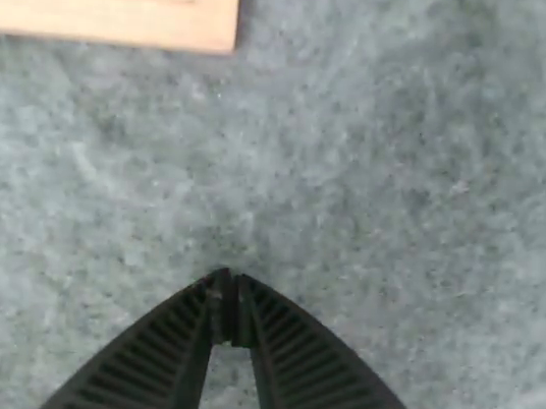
From the look of it, point (x=173, y=239) is 11.7 centimetres from the camera.
The distance between the camera and point (x=46, y=279) comes out to 11.5 centimetres.
The distance of point (x=173, y=239) from point (x=359, y=292) is about 5.2 centimetres.
Relative to the camera, point (x=359, y=292) sits at a depth of 12.6 centimetres.
Between point (x=486, y=403) and point (x=255, y=102), the lens is nearest to point (x=255, y=102).
Looking through the camera, point (x=214, y=39) is about 10.3 centimetres away.
